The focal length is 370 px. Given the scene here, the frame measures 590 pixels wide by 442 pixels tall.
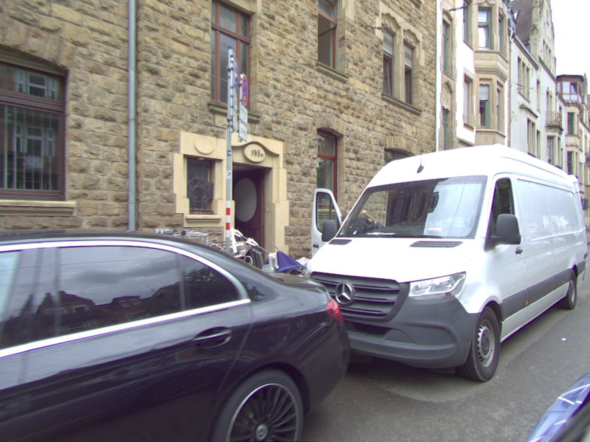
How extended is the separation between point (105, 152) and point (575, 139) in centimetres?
4143

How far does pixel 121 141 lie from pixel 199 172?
6.09ft

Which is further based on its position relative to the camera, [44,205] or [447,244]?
[44,205]

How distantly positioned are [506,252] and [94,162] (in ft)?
18.4

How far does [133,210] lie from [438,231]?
4495 mm

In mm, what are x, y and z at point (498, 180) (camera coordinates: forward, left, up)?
(4347, -2335, 454)

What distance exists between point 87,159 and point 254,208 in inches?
154

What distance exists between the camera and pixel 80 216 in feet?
17.3

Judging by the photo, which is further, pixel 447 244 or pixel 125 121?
pixel 125 121

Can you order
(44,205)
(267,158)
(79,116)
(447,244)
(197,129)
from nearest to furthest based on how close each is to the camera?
(447,244)
(44,205)
(79,116)
(197,129)
(267,158)

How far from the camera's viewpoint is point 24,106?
196 inches

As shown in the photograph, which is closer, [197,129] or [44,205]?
[44,205]

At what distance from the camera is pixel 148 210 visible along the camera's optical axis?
5856 mm

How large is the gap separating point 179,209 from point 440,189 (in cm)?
419

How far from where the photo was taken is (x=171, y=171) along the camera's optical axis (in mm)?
6116

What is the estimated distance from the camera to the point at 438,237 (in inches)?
149

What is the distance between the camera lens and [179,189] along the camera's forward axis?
6228 millimetres

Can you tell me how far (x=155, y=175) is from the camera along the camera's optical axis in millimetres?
5922

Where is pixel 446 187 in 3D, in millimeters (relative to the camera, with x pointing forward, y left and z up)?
(5307, -2130, 456)

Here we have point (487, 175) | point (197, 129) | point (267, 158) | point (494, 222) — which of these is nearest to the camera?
point (494, 222)

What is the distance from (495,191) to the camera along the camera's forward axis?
417 centimetres

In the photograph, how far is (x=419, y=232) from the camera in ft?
13.4

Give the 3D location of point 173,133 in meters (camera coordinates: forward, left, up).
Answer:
(6.13, 2.07, 1.45)
